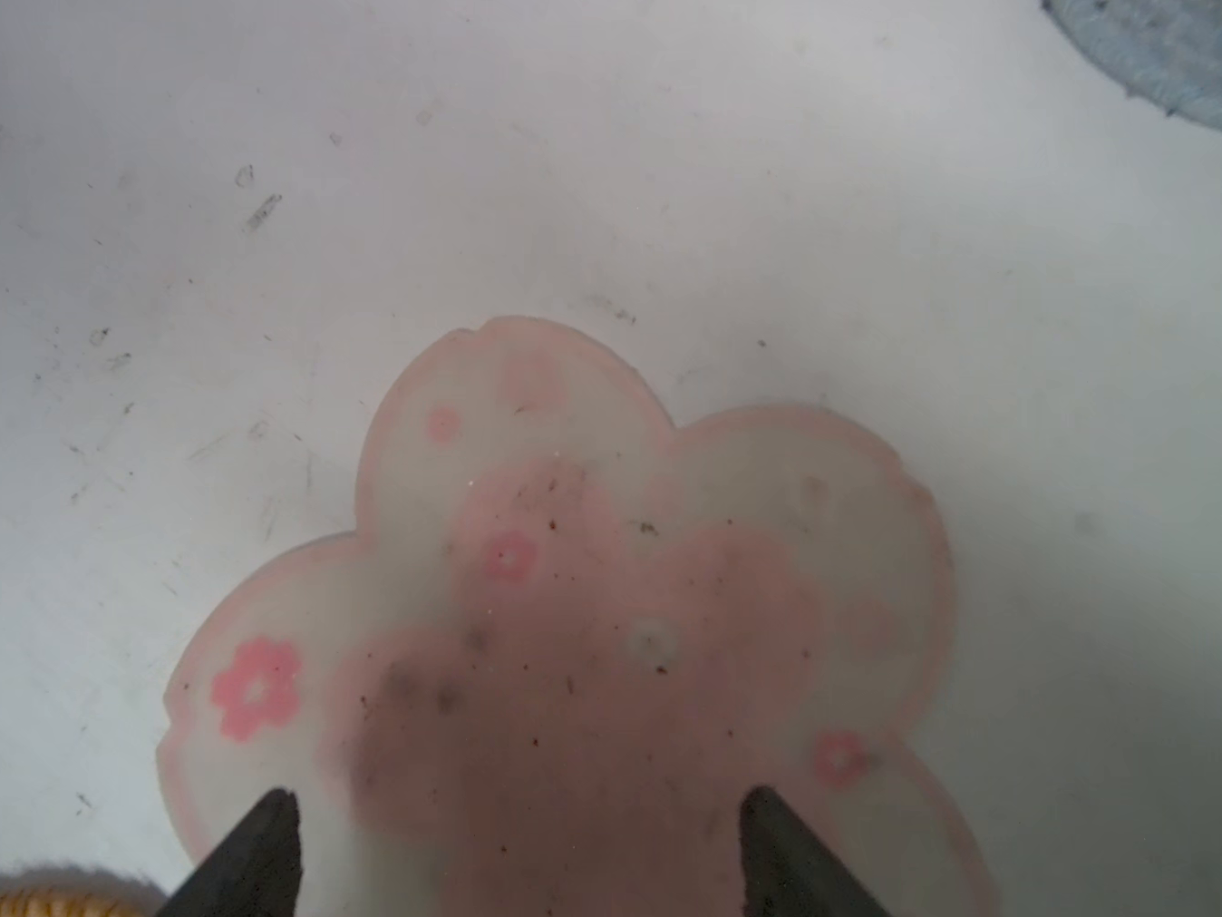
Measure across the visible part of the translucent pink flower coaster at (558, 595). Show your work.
Physical size: about 15.3 cm
Opposite edges: (175, 670), (945, 670)
Size in pixels = 945 - 175 = 770 px
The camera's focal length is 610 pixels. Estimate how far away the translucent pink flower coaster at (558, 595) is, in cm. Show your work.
Depth = focal length * physical size / size in pixels = 610 * 15.3 / 770 = 12.1 cm
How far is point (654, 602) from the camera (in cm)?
12.4
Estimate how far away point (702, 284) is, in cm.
14.0
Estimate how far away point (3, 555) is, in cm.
12.9
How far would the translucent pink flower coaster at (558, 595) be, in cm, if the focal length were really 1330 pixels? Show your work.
Depth = focal length * physical size / size in pixels = 1330 * 15.3 / 770 = 26.4 cm
